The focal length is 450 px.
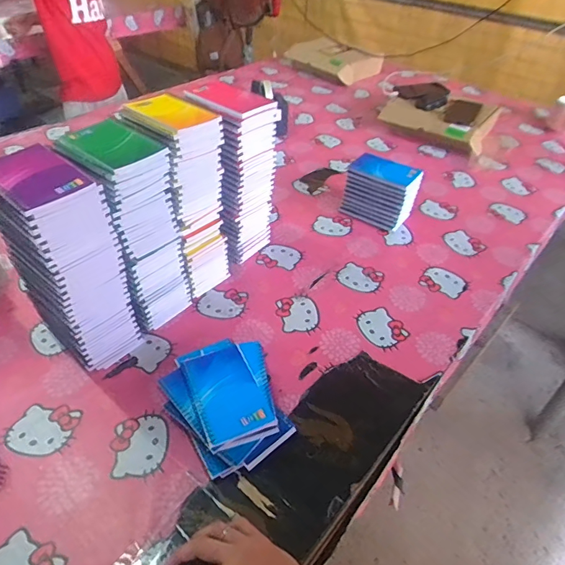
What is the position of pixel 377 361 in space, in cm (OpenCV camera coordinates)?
(14.9, 12.3, 70.1)

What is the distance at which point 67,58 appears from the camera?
1.876 meters

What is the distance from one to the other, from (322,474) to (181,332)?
12.20 inches

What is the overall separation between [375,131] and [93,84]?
129.3cm

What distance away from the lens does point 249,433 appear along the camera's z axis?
54.0 cm

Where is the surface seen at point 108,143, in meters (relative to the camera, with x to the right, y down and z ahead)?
(-0.227, -0.182, 0.584)

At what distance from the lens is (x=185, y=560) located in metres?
0.464

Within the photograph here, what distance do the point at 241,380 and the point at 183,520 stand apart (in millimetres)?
173

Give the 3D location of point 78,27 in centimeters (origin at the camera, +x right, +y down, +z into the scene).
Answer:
(-83.9, -105.1, 184.1)

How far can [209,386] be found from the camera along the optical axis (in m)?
0.582

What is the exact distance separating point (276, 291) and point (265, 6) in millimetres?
1893

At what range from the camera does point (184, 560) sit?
0.464 m

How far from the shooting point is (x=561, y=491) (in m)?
1.630

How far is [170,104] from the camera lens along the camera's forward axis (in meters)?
0.690

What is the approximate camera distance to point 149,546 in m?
0.488

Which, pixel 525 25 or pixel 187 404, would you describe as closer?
pixel 187 404

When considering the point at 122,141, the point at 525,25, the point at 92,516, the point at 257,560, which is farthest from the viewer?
the point at 525,25

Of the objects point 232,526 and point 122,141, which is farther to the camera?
point 122,141

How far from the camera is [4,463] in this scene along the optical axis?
21.66 inches

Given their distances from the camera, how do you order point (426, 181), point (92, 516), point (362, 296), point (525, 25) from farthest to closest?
point (525, 25) → point (426, 181) → point (362, 296) → point (92, 516)

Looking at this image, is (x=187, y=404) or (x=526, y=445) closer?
(x=187, y=404)

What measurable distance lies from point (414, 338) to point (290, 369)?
0.221 meters

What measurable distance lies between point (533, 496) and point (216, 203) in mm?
1588
